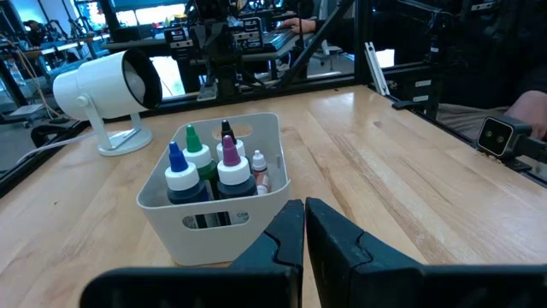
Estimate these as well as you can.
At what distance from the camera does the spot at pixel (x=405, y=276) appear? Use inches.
Its depth is about 1.5 in.

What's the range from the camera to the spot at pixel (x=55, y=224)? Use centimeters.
About 36.3 cm.

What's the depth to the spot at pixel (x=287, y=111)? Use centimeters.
About 63.8 cm from the camera.

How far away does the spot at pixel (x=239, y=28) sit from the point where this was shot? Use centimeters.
The depth is 51.9 cm.

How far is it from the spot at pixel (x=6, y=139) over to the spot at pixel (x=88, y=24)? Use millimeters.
Best guess: 1925 mm.

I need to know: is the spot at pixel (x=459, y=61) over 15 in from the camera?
yes

